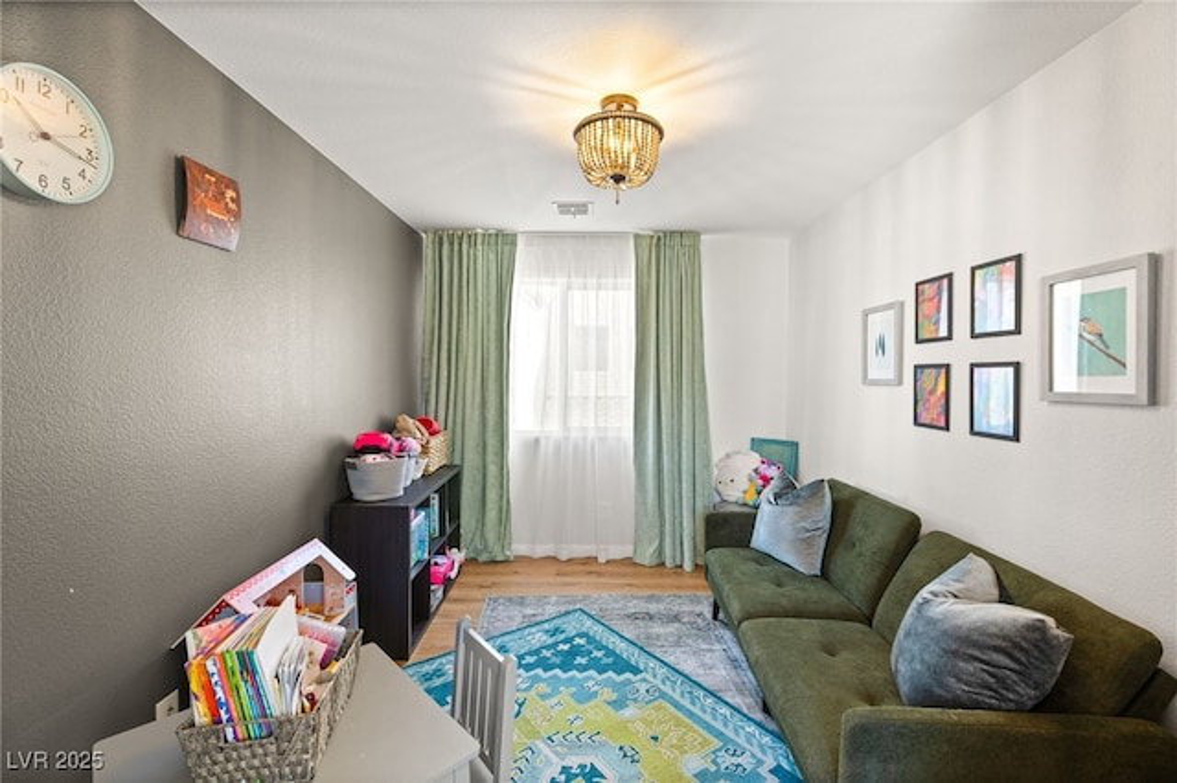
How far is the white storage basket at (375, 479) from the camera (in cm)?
266.0
